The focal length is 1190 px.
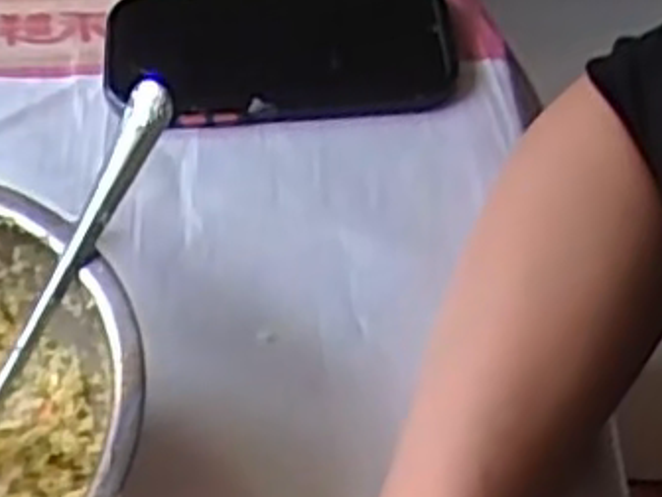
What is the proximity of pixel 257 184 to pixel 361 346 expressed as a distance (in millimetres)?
93

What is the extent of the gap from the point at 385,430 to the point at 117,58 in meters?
0.22

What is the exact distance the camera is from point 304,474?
41.2 centimetres

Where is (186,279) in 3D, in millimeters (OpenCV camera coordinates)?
(-57, 12, 462)

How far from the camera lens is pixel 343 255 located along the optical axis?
0.48 m

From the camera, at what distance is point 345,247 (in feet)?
1.58

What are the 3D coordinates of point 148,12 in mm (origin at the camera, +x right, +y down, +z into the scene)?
(-86, -111, 560)

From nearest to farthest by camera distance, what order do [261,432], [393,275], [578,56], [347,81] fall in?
[261,432] < [393,275] < [347,81] < [578,56]

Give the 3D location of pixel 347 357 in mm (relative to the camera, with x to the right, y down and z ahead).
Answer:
(6, 41, 444)

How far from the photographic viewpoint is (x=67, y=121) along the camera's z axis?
1.741 ft

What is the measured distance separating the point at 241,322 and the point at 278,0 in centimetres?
18.9

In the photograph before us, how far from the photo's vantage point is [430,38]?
54.8cm

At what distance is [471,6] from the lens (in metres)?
0.57

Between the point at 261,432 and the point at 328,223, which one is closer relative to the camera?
the point at 261,432

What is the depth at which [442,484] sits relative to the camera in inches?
13.67

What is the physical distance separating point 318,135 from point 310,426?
0.488 feet

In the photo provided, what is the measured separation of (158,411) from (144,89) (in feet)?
0.38

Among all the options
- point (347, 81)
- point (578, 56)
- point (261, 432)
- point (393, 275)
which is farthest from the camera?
point (578, 56)

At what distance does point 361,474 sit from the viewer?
411mm

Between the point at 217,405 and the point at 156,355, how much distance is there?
2.9cm

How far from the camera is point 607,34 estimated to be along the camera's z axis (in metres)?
2.06

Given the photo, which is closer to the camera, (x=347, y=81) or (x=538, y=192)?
(x=538, y=192)

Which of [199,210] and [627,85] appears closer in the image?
[627,85]
